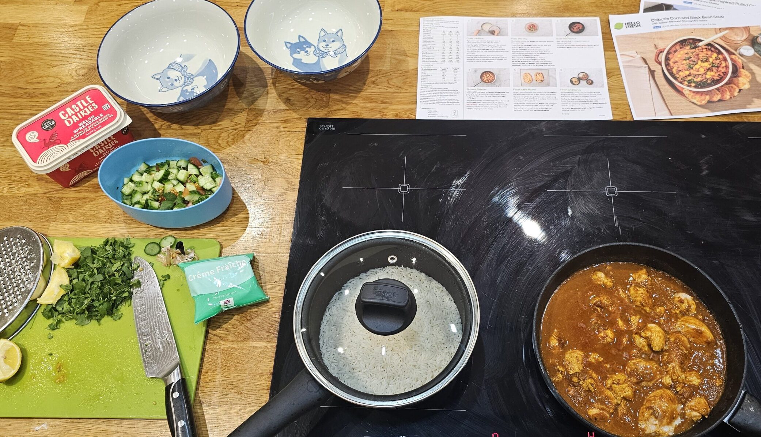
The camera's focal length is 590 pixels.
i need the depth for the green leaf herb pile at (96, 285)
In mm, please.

768 millimeters.

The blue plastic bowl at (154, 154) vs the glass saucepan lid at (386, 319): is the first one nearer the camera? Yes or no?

No.

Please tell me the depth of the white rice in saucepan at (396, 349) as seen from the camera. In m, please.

0.625 meters.

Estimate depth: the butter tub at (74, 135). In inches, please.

32.4 inches.

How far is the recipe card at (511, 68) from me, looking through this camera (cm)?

93.6 centimeters.

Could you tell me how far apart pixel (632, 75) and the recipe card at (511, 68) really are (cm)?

18.5 centimeters.

